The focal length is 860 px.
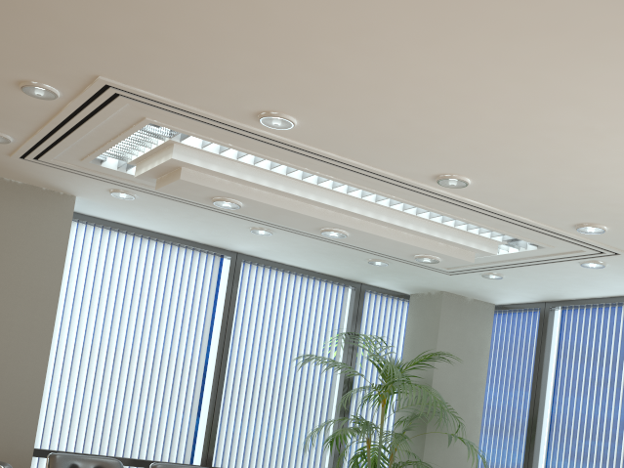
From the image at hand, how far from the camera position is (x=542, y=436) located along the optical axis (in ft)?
30.1

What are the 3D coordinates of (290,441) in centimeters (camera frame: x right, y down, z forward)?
(-24, 228, 932)

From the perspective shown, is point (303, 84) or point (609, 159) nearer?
point (303, 84)

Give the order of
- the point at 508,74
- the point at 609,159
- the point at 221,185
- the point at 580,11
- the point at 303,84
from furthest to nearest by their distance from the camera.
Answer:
the point at 221,185 > the point at 609,159 > the point at 303,84 > the point at 508,74 > the point at 580,11

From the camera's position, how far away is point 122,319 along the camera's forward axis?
8.49 metres

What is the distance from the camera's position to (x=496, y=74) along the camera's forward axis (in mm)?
4112

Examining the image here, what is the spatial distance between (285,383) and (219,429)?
92 centimetres

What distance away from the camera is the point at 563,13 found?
3.50m

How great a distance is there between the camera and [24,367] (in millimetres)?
7210

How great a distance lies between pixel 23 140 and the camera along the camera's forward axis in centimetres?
618

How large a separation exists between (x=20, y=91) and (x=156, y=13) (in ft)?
5.31

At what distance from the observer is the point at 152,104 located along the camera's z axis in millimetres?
5072

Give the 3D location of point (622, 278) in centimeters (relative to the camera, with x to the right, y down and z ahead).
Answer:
(283, 41, 789)

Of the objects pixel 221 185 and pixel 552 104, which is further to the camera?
pixel 221 185

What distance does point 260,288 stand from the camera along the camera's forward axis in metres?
9.40

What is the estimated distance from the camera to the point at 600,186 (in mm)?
5452

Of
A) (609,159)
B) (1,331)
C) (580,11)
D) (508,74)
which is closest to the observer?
(580,11)

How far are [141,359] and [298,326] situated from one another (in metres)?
1.87

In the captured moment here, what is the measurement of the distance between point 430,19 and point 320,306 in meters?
6.29

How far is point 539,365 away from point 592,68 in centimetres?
596

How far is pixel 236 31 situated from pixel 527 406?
22.0ft

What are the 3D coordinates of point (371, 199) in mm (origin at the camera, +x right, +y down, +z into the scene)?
(444, -248, 6515)

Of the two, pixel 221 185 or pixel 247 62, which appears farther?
pixel 221 185
